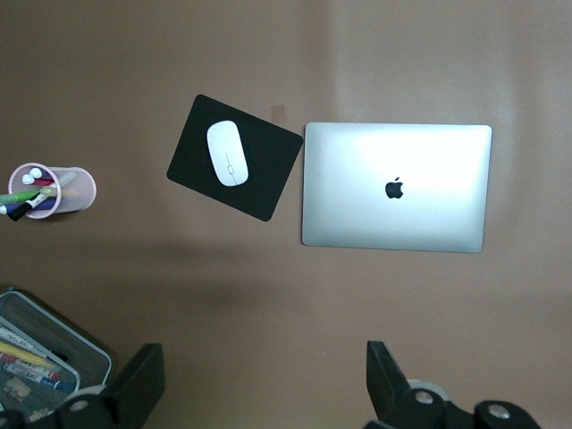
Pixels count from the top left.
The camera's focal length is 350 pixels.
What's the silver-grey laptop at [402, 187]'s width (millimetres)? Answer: 208 mm
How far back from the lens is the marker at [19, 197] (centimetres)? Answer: 52.3 cm
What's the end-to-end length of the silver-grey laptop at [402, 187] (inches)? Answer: 11.8 in
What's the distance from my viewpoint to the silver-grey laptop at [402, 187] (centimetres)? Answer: 57.9 cm
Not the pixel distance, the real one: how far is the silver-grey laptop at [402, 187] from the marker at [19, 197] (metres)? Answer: 0.604 m
